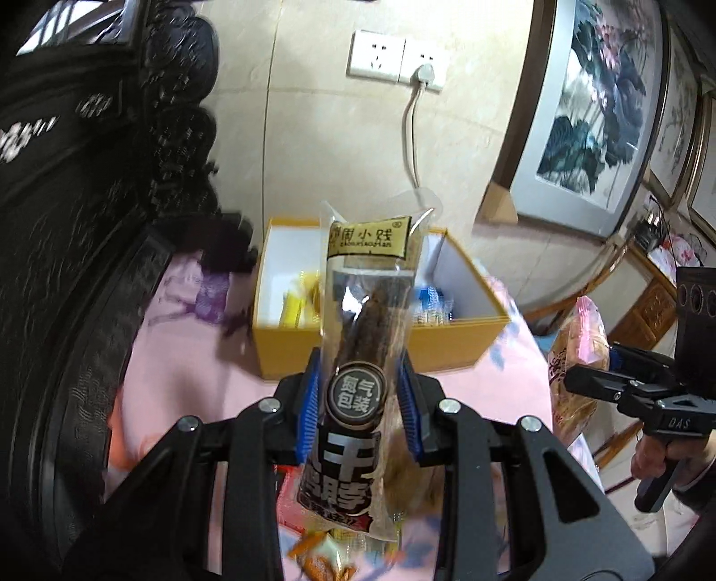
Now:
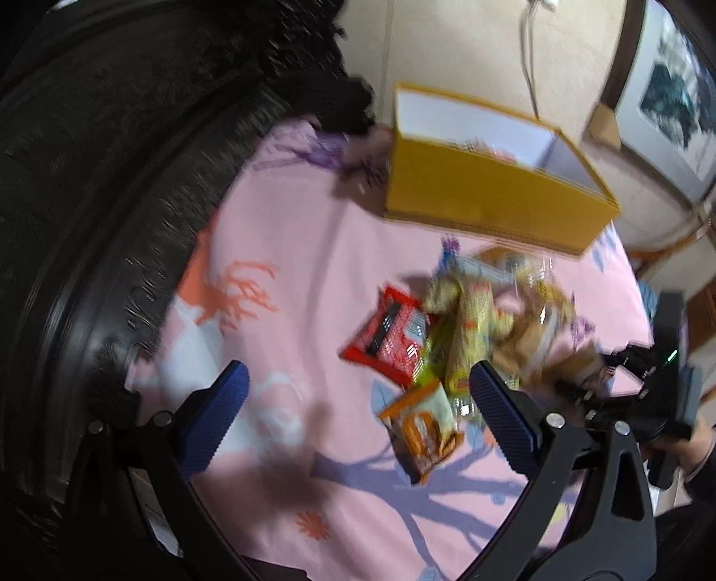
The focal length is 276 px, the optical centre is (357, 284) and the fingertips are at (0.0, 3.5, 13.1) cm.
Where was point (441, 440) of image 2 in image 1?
[336, 575]
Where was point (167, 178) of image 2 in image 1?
[71, 367]
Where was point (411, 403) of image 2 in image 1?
[308, 547]
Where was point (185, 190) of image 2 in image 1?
[89, 375]
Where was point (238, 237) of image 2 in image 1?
[141, 413]
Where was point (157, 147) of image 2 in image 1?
[56, 340]
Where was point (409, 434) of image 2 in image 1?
[310, 569]
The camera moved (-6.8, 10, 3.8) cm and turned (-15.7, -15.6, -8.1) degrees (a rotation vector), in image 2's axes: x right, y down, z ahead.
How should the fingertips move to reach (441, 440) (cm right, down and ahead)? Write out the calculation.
Match in image 1: (336, 575)
Lens distortion: too large to triangulate
Estimated depth: about 17.7 cm
Right of the camera: about 6.4 cm
Down from the camera: about 11.8 cm
Offset = (right, down, depth) - fingertips = (6.4, 11.8, 17.7) - (0.0, 3.5, 13.1) = (6.4, 8.3, 4.6) cm
Would closing now pinch that exact spot? no
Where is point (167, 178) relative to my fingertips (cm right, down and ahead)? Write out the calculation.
Match in image 1: (71, 367)
Lens distortion: too large to triangulate
Estimated depth: about 21.6 cm
Right of the camera: about -19.4 cm
Down from the camera: about -10.8 cm
Offset = (right, down, depth) - fingertips = (-19.4, -10.8, 21.6) - (0.0, 3.5, 13.1) = (-19.4, -14.3, 8.5) cm
Would closing now pinch that exact spot? no
